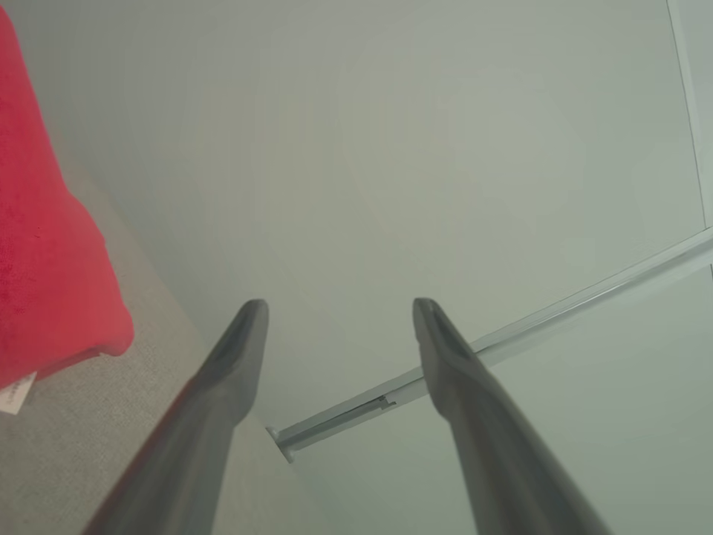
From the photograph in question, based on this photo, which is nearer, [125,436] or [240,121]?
[125,436]

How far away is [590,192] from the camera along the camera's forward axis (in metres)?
0.69

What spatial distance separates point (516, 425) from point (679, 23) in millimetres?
853

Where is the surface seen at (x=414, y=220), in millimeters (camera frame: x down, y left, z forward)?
(-85, -106, 673)

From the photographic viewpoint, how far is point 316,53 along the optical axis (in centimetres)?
58.8

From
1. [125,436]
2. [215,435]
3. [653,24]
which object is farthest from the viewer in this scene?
[653,24]

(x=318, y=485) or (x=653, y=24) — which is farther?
(x=318, y=485)

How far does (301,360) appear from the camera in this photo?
71.4 centimetres

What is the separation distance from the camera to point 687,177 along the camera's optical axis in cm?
68.6

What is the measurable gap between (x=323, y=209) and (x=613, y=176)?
0.54 metres

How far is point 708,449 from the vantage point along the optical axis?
854mm

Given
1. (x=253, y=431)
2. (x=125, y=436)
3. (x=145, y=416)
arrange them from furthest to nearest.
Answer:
(x=253, y=431) → (x=145, y=416) → (x=125, y=436)

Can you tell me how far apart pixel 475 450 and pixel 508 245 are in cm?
69.7

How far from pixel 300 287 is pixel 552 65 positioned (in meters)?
0.58

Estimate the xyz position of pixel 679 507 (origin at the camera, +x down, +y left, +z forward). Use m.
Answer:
(0.619, -0.835, 0.890)

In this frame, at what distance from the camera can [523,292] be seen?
72.9 centimetres

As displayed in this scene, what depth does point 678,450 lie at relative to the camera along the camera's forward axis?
848 millimetres

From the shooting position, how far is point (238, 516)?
293 mm

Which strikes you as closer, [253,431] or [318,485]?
[253,431]

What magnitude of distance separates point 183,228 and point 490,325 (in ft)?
2.00

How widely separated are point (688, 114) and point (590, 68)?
21.4 centimetres

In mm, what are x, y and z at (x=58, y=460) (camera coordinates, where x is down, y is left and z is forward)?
(105, 163, 185)

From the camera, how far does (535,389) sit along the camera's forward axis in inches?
30.94
